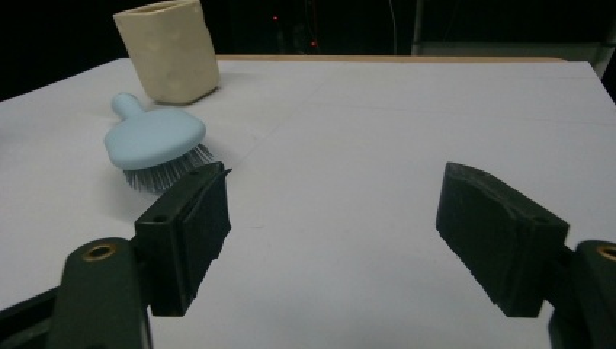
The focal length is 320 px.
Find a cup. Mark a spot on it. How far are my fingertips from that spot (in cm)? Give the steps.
Where the fingertips would meet: at (332, 198), depth ≈ 11.2 cm
Cup: at (163, 31), depth ≈ 33.8 cm
Forward = object depth - fingertip depth = 33.8 - 11.2 = 22.6 cm
Right of the fingertips ≈ -16.4 cm
Down from the fingertips ≈ -16.4 cm
Distance = √(forward² + right² + down²) = √(22.6² + (-16.4)² + (-16.4)²) = 32.4 cm
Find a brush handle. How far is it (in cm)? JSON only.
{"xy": [127, 106], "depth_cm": 33.0}
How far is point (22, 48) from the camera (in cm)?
89.0
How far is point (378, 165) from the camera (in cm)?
23.9
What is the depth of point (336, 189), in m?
0.221
